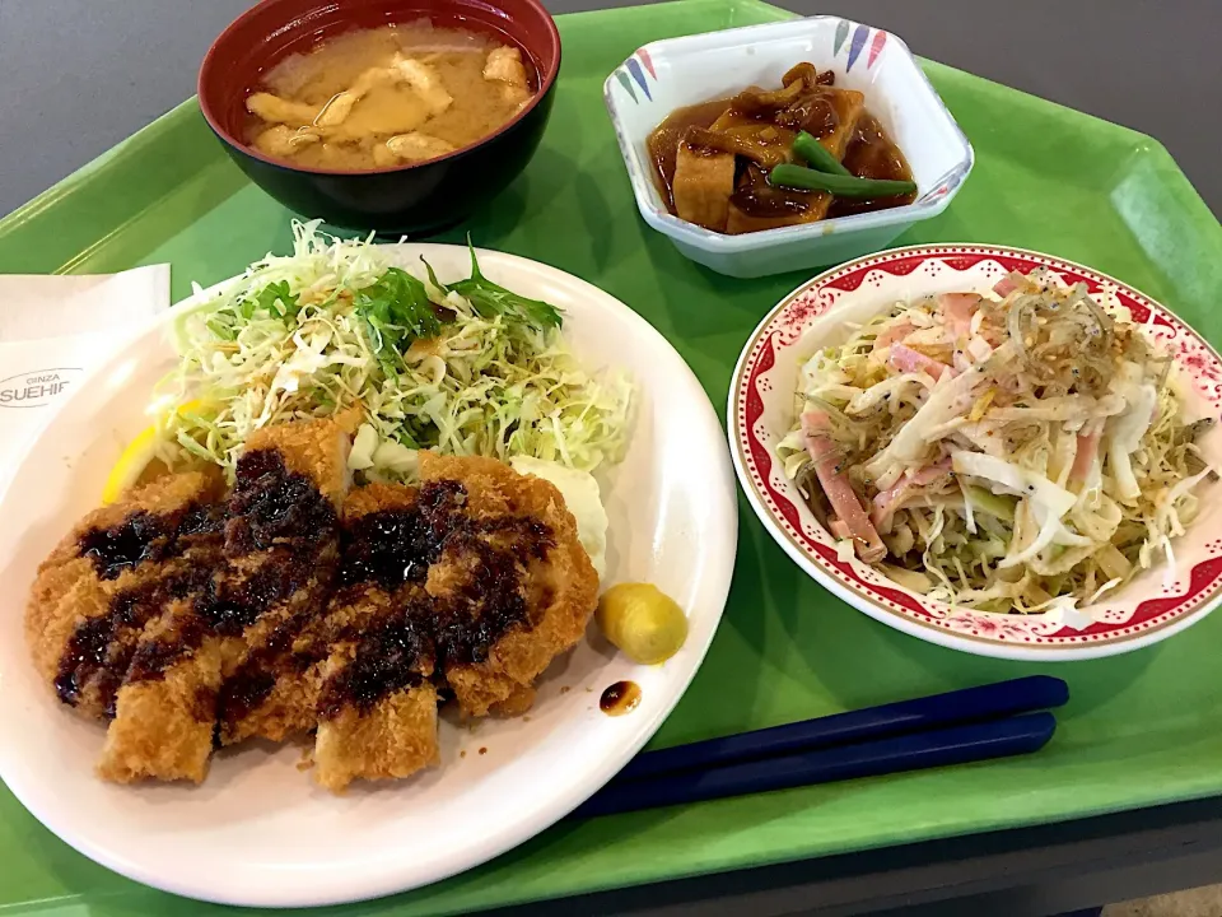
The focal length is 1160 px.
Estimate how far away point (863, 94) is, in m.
0.466
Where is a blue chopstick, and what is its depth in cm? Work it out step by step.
Pixel: (830, 763)
Edges: (570, 817), (1055, 725)
Size in the image = √((1055 - 570)² + (817 - 725)²) = 494 px
Physical size ≈ 13.8 cm
Distance = focal length · physical size / size in the image = 1160 · 13.8 / 494 = 32.4 cm
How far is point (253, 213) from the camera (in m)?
0.480
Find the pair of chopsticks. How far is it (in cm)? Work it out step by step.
Pixel: (844, 748)
Edges: (573, 813), (1066, 698)
Size in the image = √((1066 - 573)² + (813 - 698)²) = 506 px
Physical size ≈ 14.2 cm
Distance = focal length · physical size / size in the image = 1160 · 14.2 / 506 = 32.6 cm
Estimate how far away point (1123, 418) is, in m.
0.335
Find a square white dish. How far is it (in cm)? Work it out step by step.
Pixel: (766, 65)
Edges: (609, 111), (973, 154)
Size in the image = √((973 - 609)² + (154 - 111)²) = 367 px
Physical size ≈ 14.4 cm
Distance = focal length · physical size / size in the image = 1160 · 14.4 / 367 = 45.5 cm
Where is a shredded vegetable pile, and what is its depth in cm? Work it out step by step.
Pixel: (383, 367)
Edges: (181, 344), (632, 394)
Size in the image = √((632 - 181)² + (394 - 344)²) = 454 px
Physical size ≈ 15.6 cm
Distance = focal length · physical size / size in the image = 1160 · 15.6 / 454 = 39.9 cm
